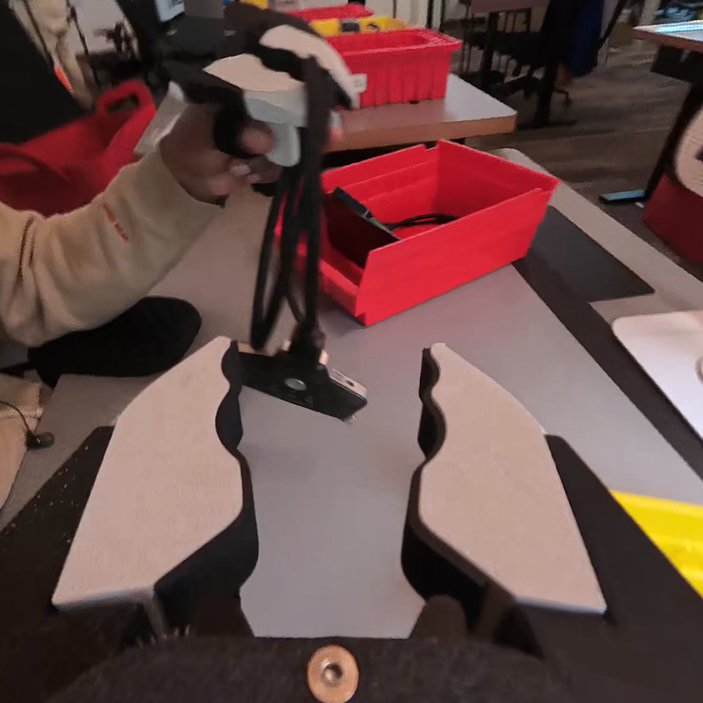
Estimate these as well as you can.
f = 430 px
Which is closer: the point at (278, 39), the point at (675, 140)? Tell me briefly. The closer one is the point at (278, 39).
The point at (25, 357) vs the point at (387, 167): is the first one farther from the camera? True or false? false
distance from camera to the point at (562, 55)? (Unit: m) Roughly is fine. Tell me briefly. 3.27 m or so.
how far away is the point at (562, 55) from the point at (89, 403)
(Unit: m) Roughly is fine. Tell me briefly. The distance is about 3.98 m.
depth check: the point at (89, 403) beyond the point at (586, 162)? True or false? false
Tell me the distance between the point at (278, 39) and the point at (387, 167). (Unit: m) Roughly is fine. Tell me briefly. It comes to 0.38 m.
